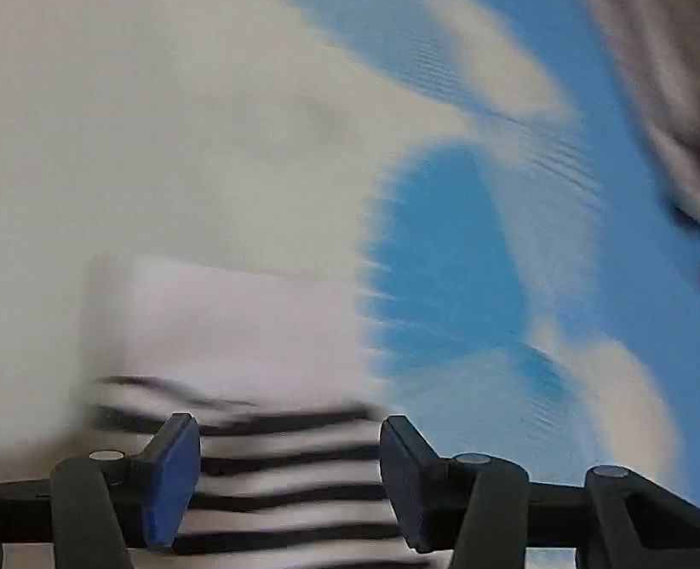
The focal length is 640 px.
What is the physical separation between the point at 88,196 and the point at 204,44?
0.09 metres

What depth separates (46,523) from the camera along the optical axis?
8.7cm

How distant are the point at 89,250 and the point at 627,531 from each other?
0.17 metres

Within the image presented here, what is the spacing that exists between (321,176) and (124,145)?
0.08m

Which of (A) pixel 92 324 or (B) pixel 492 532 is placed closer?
(B) pixel 492 532

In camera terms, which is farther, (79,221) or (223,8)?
(223,8)

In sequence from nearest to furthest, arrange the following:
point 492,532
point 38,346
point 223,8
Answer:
point 492,532
point 38,346
point 223,8

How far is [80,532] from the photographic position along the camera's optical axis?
74 millimetres

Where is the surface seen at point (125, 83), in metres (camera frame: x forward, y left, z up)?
(0.214, 0.081, 0.073)

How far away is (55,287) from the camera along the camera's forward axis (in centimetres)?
17.4

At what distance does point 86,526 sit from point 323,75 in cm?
24.2

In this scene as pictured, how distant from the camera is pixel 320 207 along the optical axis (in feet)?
0.82

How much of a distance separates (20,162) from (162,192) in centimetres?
5.1

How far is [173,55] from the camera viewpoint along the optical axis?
23.2cm

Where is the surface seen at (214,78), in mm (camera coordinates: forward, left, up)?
(242, 54, 83)

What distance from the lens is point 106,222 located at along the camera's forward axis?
0.631ft

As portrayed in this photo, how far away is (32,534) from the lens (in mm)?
87

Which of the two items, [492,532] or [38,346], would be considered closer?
[492,532]

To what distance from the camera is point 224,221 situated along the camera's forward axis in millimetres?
221

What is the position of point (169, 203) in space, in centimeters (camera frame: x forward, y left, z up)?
(21.0, 6.1, 2.8)

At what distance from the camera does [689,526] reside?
78mm

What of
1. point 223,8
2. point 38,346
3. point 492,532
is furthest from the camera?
point 223,8

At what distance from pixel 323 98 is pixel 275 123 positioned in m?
0.03
